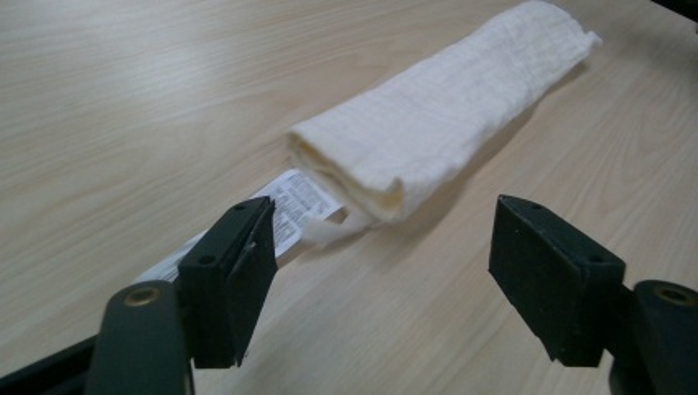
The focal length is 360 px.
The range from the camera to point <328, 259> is 16.3 centimeters.
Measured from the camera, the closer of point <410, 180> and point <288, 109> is point <410, 180>.
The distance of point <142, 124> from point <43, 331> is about 10.7 centimeters.
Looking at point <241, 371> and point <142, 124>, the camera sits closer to point <241, 371>.
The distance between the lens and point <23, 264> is 13.9 centimeters.
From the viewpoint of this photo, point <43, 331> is 12.7 centimeters away.
